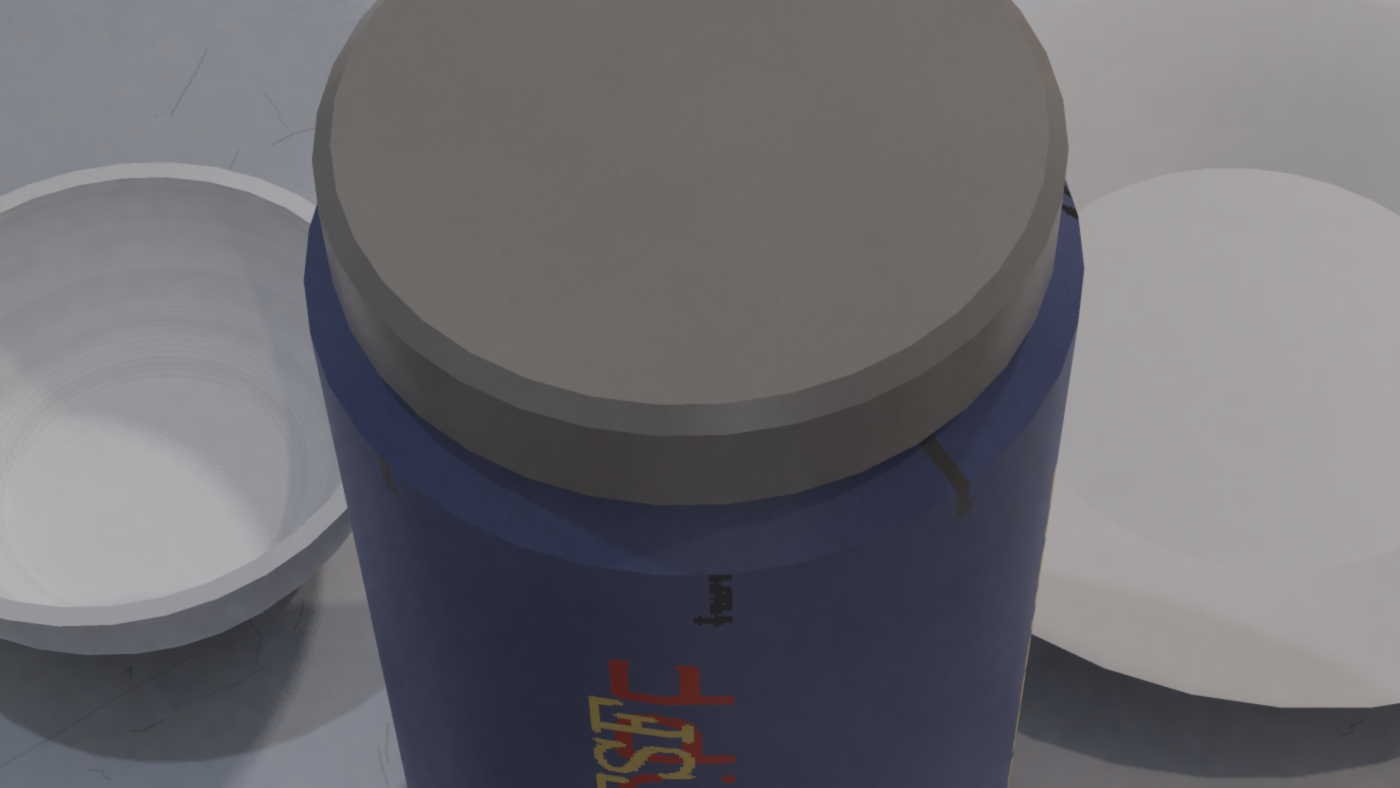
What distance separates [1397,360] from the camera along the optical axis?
42.5 cm

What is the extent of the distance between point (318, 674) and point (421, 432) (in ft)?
0.47

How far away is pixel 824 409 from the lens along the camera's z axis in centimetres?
24.7

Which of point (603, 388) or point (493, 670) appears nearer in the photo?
point (603, 388)

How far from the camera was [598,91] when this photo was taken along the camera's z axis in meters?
0.27

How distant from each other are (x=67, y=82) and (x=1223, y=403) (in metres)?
0.20

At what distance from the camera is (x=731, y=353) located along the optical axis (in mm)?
249

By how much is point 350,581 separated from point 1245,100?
16.5 cm

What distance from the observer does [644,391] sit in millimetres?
246

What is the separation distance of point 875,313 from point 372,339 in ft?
0.16

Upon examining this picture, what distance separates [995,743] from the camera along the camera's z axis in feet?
1.06

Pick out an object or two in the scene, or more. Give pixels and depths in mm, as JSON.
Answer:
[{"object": "bowl", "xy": [157, 408], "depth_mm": 423}]

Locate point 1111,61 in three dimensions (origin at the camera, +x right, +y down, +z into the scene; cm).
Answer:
(6.7, -5.4, 45.1)

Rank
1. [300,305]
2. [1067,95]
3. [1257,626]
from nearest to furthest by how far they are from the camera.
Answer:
[1257,626]
[300,305]
[1067,95]

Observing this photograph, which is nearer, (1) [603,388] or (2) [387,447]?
(1) [603,388]

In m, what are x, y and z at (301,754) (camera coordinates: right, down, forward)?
(-0.057, 0.051, 0.392)

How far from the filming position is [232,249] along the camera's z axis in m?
0.42

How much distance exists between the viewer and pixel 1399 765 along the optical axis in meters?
0.39
